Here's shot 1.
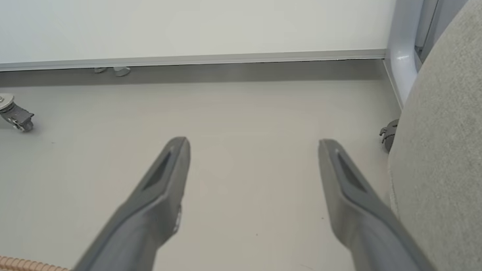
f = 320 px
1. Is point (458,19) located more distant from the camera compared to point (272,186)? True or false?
false
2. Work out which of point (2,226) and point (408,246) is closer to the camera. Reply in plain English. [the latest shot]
In the depth comparison of point (2,226) and point (408,246), the closer one is point (408,246).
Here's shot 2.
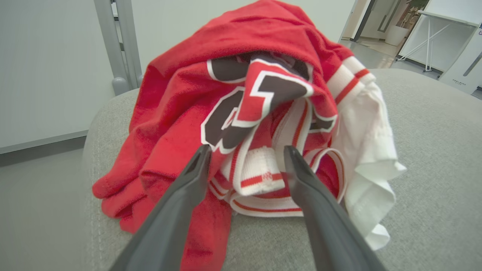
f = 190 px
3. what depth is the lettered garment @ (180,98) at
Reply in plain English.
The depth at the lettered garment @ (180,98) is 12.0 cm.
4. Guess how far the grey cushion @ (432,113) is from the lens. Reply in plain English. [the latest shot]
The distance from the camera to the grey cushion @ (432,113) is 35.0 cm.
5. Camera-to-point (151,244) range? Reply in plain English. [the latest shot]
From the lens, point (151,244) is about 5.5 cm away.
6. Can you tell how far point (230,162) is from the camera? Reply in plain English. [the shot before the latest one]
The estimated depth of point (230,162) from the camera is 52.3 cm.
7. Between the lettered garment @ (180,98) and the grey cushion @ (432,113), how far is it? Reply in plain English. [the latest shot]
As the crow flies, the grey cushion @ (432,113) to the lettered garment @ (180,98) is 47.9 cm.
